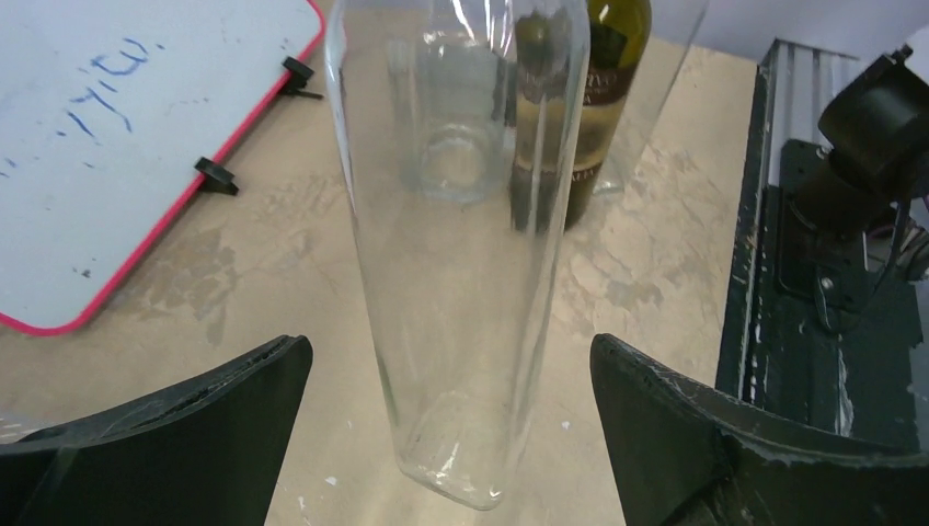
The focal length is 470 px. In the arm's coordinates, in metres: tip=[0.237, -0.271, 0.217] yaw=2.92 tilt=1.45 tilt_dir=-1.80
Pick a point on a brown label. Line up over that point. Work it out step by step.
Brown label: at (608, 84)
Spot straight below the gripper: (458, 481)
Error right in the image: about 0.095 m
Error up in the image: about 0.200 m
Image right, in the arm's axes = (cos(yaw), sin(yaw)) = (cos(2.92), sin(2.92)) = (-0.976, 0.220)
Image up, in the arm's axes = (-sin(yaw), cos(yaw)) = (-0.220, -0.976)
Move = error right * image right + error up * image up = 0.095 * (-0.976, 0.220) + 0.200 * (-0.220, -0.976) = (-0.137, -0.174) m
New position = tip + move = (0.237, -0.271) + (-0.137, -0.174) = (0.100, -0.445) m
Length of the move = sqrt((-0.137)^2 + (-0.174)^2) = 0.221 m
Lined up before the move (within 0.02 m)? 0.221 >= 0.02, so no
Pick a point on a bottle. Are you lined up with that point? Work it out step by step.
Bottle: at (620, 41)
Spot straight below the gripper: (458, 481)
Error right in the image: about 0.097 m
Error up in the image: about 0.203 m
Image right, in the arm's axes = (cos(yaw), sin(yaw)) = (cos(2.92), sin(2.92)) = (-0.976, 0.220)
Image up, in the arm's axes = (-sin(yaw), cos(yaw)) = (-0.220, -0.976)
Move = error right * image right + error up * image up = 0.097 * (-0.976, 0.220) + 0.203 * (-0.220, -0.976) = (-0.139, -0.177) m
New position = tip + move = (0.237, -0.271) + (-0.139, -0.177) = (0.098, -0.448) m
Length of the move = sqrt((-0.139)^2 + (-0.177)^2) = 0.225 m
Lined up (within 0.02 m)? 0.225 >= 0.02, so no
